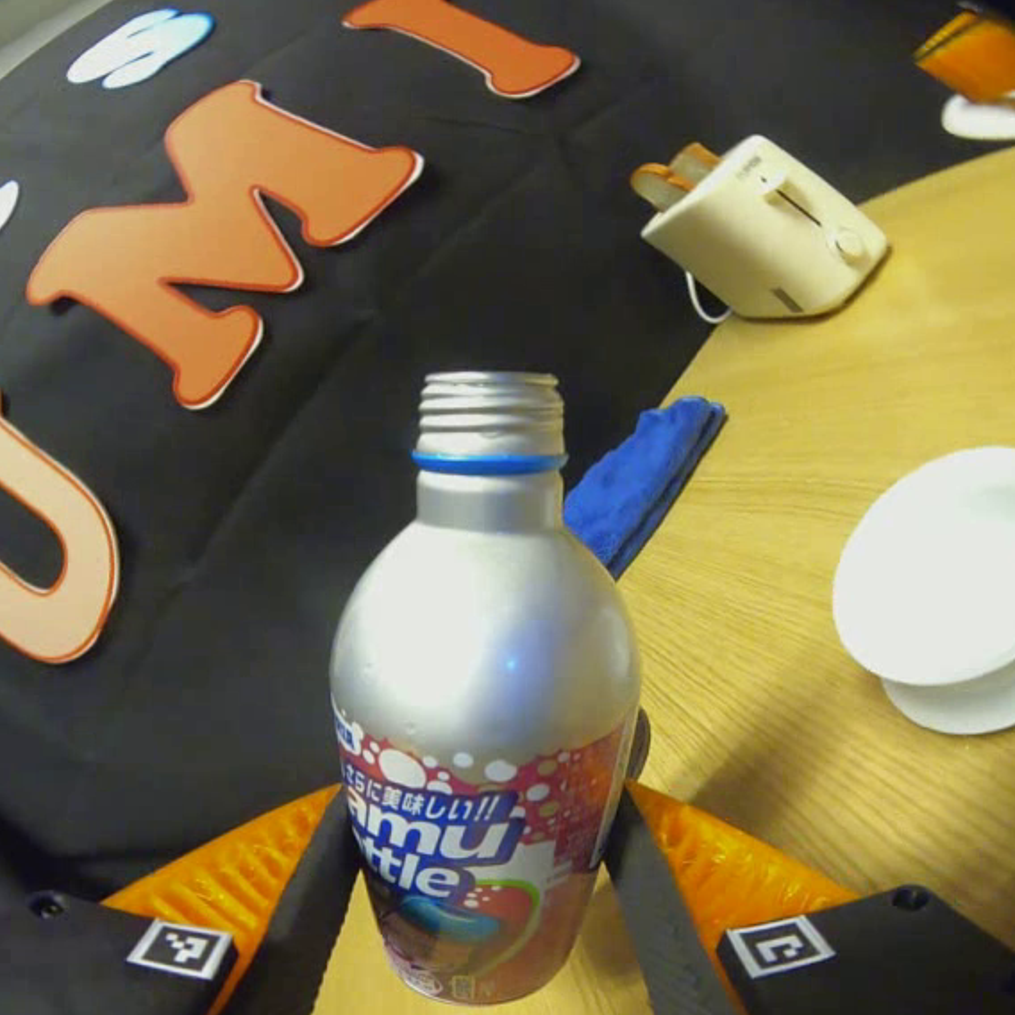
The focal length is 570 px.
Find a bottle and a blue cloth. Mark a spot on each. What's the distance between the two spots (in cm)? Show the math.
Bottle: pixel (488, 667), depth ≈ 8.9 cm
Blue cloth: pixel (631, 483), depth ≈ 41.5 cm
Offset across the image ≈ 14.5 cm
Depth offset = 41.5 - 8.9 = 32.6 cm
Total distance = √(offset across the image² + depth offset²) = √(14.5² + 32.6²) = 35.7 cm
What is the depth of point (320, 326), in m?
0.46
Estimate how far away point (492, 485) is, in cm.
9.4
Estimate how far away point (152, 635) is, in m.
0.49
